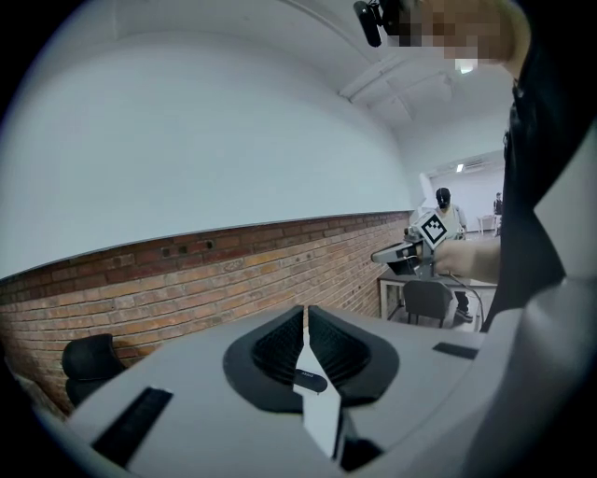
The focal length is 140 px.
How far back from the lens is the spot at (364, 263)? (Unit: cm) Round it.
The depth is 125cm.

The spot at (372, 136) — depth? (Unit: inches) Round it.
It's about 55in away.

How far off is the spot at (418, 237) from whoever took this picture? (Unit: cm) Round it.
Somewhere near 27cm.

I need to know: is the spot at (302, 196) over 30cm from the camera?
yes

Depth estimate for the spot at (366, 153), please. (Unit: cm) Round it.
I'd estimate 121cm.

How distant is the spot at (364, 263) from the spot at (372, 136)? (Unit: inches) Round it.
Somewhere around 60in.

